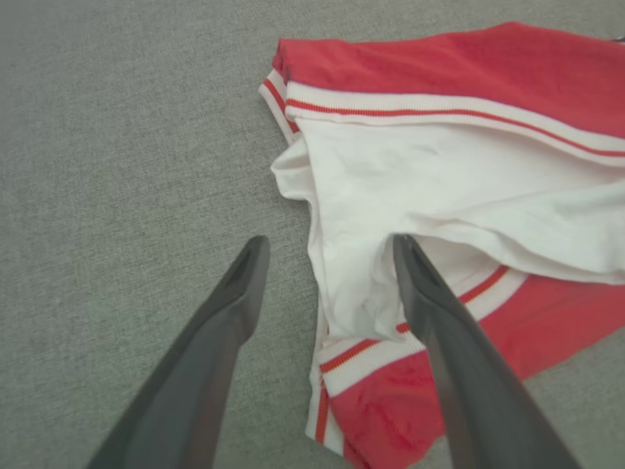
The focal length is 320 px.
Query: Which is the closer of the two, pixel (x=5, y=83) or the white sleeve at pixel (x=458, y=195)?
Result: white sleeve at pixel (x=458, y=195)
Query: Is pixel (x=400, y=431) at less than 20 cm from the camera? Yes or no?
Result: yes
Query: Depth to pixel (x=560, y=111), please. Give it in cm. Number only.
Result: 13.7
